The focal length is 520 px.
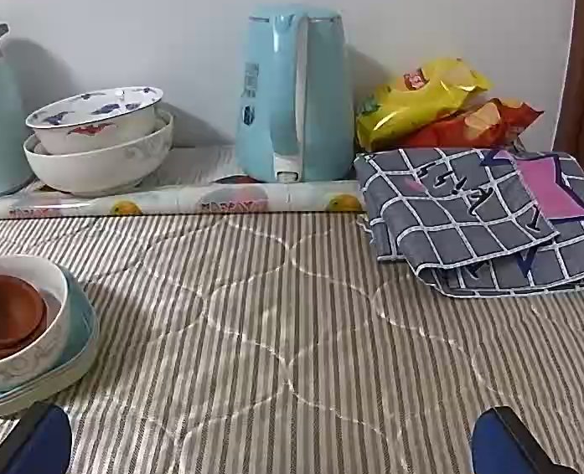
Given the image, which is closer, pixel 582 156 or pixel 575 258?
pixel 575 258

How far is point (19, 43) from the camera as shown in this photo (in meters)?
0.643

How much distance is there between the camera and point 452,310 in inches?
17.74

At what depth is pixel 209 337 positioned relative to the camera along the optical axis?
42.8 centimetres

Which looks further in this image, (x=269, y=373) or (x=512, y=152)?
(x=512, y=152)

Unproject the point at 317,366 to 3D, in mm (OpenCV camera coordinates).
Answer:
(21, 103, 401)

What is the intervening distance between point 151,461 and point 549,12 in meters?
0.751

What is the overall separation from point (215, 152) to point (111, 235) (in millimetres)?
220

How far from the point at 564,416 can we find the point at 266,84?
0.446 m

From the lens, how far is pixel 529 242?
1.576 feet

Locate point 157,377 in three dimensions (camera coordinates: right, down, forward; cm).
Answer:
(-10.7, 11.2, 39.2)

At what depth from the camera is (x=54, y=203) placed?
22.59 inches

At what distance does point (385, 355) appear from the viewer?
16.07 inches

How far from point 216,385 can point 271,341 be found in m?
0.062

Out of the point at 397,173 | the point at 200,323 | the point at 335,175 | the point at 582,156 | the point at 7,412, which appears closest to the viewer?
the point at 7,412

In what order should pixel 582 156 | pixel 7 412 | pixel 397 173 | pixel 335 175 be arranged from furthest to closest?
pixel 582 156
pixel 335 175
pixel 397 173
pixel 7 412

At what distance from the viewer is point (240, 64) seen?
686mm

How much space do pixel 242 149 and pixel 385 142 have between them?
7.07 inches

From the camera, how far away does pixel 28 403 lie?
350 millimetres

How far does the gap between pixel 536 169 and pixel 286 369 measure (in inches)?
14.11

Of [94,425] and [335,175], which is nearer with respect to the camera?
[94,425]

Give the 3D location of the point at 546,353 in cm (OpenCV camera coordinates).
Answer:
(22.3, 9.9, 40.3)

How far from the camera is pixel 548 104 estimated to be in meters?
0.721
